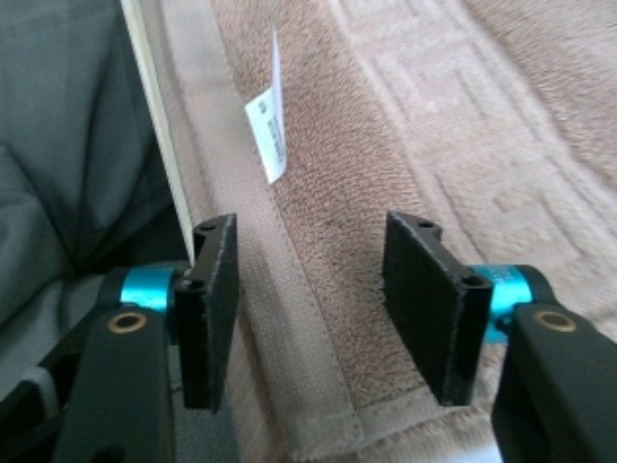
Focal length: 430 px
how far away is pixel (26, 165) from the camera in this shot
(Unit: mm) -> Looks like 246 millimetres.
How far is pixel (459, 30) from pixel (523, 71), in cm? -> Approximately 2.7 centimetres.
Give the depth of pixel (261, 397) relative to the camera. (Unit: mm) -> Depth: 126 millimetres.
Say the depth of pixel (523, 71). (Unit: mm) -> It's about 144 millimetres away.
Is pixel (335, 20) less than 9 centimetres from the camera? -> no
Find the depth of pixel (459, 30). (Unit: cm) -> It's roughly 15.3 centimetres from the lens.
